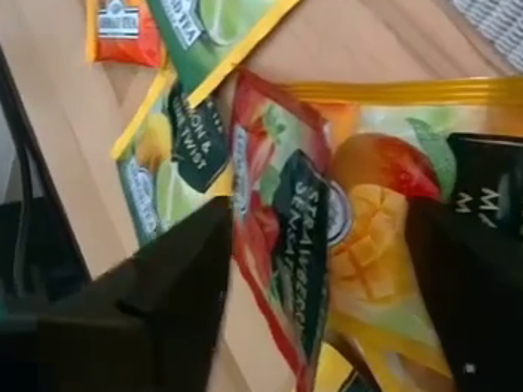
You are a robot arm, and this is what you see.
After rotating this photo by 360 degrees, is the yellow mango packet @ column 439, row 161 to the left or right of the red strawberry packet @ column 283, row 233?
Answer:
right
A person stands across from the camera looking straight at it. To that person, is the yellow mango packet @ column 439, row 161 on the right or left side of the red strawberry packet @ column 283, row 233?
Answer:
left
